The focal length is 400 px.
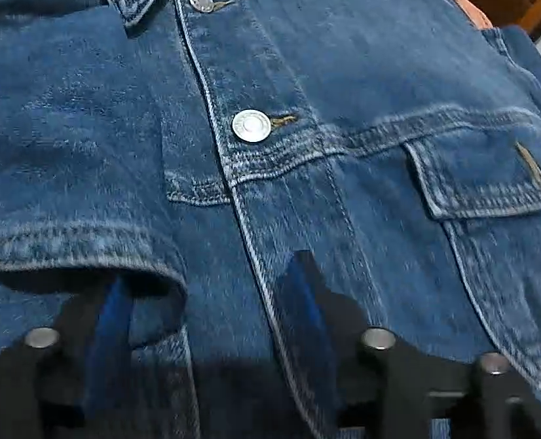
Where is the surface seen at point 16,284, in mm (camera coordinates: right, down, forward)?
(-83, 25, 115)

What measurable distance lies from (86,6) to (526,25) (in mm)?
1310

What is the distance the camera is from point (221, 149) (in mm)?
158

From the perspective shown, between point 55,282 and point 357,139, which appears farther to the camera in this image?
point 357,139

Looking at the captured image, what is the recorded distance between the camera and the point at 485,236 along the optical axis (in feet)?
0.517

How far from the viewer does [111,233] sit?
0.103 metres

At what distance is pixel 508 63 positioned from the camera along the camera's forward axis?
0.269 meters

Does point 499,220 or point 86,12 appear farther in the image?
point 86,12

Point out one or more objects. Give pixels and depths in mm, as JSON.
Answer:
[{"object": "blue denim jacket", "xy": [341, 105], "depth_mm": 171}]

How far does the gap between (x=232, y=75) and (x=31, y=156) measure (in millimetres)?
99

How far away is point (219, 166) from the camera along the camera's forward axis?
156mm

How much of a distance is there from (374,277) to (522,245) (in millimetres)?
79

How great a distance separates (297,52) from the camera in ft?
0.629

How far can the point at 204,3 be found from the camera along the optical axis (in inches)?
8.04

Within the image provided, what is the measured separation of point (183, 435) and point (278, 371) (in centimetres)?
3.8

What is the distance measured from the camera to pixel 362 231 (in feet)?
0.497

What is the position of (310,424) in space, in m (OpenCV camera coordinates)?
(0.015, 0.067, 0.120)

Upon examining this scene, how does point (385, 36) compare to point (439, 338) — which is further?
point (385, 36)
